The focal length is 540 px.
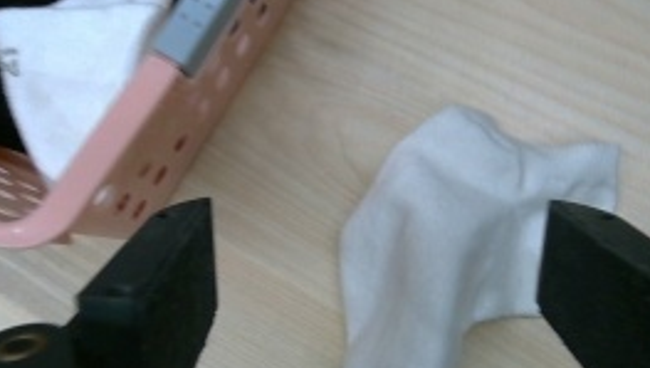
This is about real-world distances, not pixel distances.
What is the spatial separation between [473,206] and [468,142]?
27 millimetres

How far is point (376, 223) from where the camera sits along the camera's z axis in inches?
8.51

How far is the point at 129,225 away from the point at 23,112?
2.09 inches

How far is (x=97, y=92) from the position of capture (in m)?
0.19

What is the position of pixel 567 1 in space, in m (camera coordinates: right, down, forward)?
(0.104, -0.078, 0.230)

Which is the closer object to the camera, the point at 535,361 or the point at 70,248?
the point at 535,361

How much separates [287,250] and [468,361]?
0.08 metres

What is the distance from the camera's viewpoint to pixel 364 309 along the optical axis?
209mm

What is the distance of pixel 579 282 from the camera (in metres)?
0.09

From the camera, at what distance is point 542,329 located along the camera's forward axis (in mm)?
203

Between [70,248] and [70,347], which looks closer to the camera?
[70,347]

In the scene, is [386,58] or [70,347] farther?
[386,58]

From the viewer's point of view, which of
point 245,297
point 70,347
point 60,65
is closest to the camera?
point 70,347

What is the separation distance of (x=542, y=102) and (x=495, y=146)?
0.107ft

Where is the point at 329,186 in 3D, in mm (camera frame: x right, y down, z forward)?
(2, 1, 221)

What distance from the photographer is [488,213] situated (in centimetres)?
20.3

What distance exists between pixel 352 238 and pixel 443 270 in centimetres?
3.9

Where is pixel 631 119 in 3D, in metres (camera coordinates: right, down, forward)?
(0.125, -0.026, 0.218)

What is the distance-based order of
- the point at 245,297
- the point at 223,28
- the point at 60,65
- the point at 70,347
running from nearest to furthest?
1. the point at 70,347
2. the point at 223,28
3. the point at 60,65
4. the point at 245,297

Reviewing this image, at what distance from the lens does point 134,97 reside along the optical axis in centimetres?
14.6

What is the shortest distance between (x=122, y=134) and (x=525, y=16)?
17.4cm

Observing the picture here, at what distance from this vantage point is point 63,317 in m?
0.22

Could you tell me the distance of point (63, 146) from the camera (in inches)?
7.34
